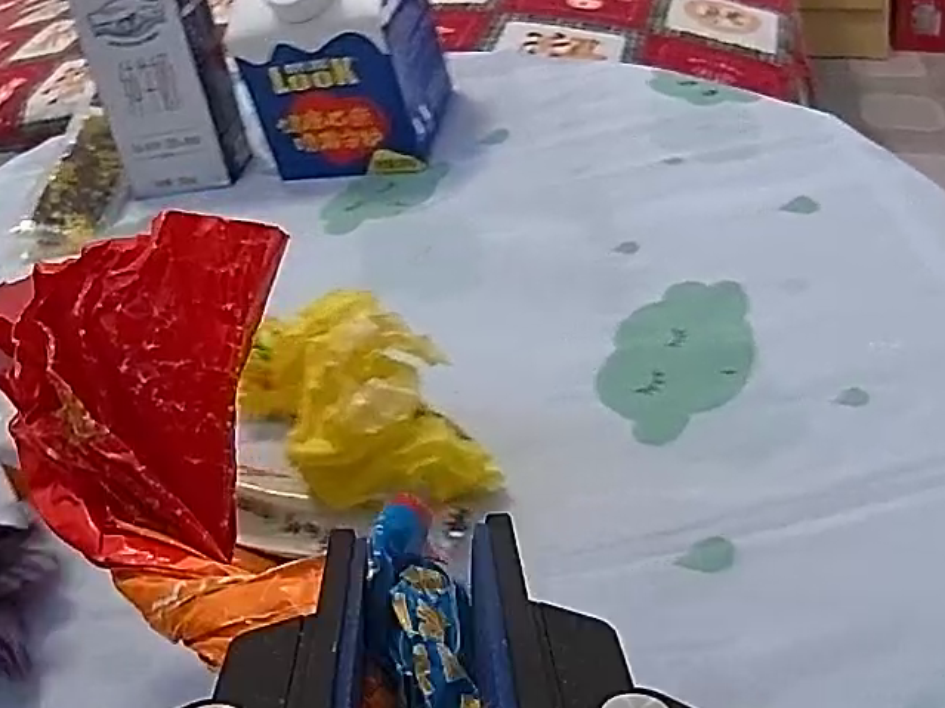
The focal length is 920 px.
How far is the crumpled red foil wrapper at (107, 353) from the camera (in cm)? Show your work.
Physical size ~ 5.8 cm
Opposite edges: (79, 552), (124, 237)
Apparent size = sqrt((124 - 79)**2 + (552 - 237)**2) = 318 px
Distance = focal length * physical size / apparent size = 920 * 5.8 / 318 = 16.8 cm
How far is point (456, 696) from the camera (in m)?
0.103
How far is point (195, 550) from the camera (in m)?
0.153
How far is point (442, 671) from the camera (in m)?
0.104
